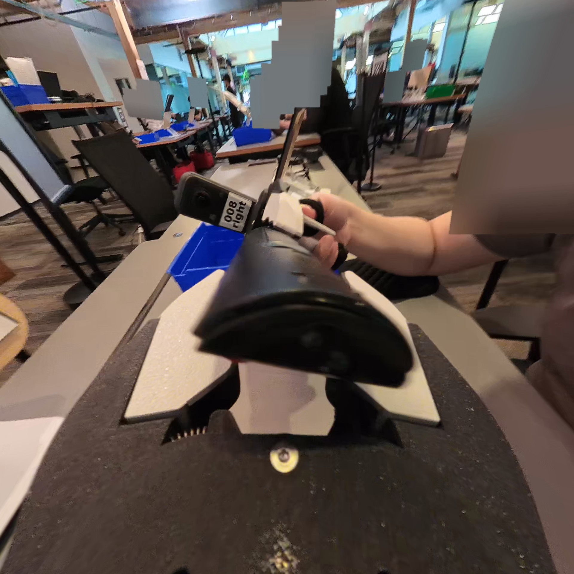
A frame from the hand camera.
How far away does the blue bin seen at (205, 254) sit from the point where this was shot (cm)? Format: JSON
Answer: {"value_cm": 55.3}
Please tell me the depth of the grey table seen at (93, 326) as seen from the camera. Give it in cm. Format: JSON
Answer: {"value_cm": 47.2}
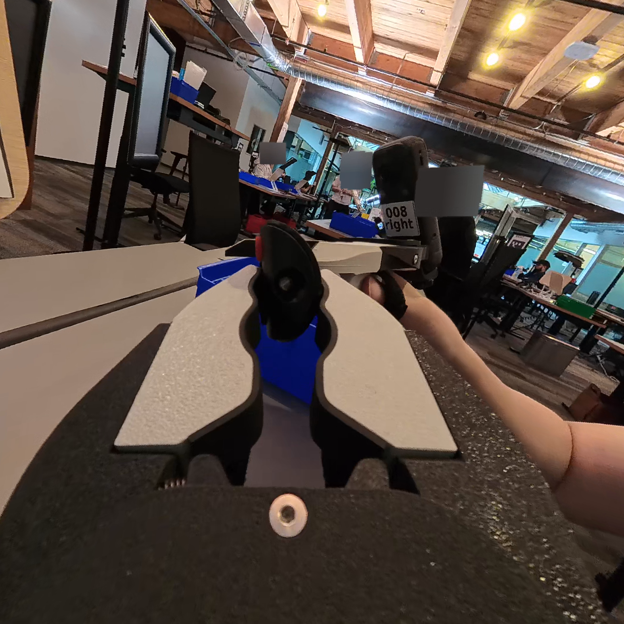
How far away does the remote seen at (288, 298) sit from the point where this was shot (cm)? Format: JSON
Answer: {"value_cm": 11.3}
Please tell me the depth of point (175, 210) as seen from the camera. Give it in cm. Format: JSON
Answer: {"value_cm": 422.6}
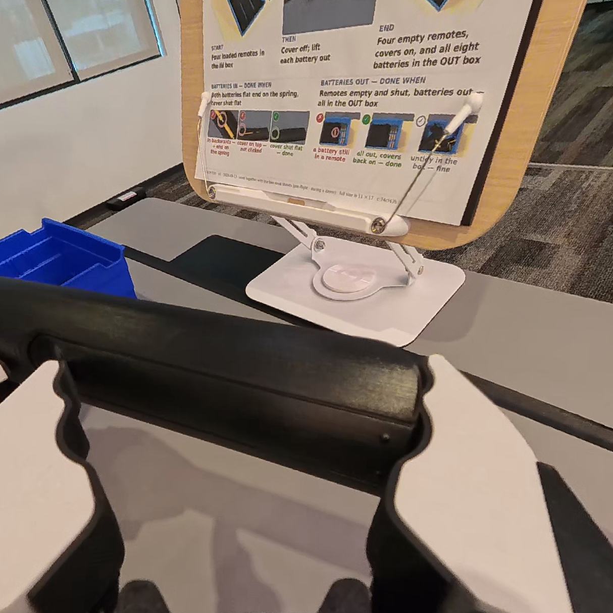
How far away does point (264, 261) sit from the point where this was shot (cm)? Format: JSON
Answer: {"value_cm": 59.0}
Please tell me the depth of point (185, 412) as seen from the camera. Give it in cm. Format: JSON
Answer: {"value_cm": 11.4}
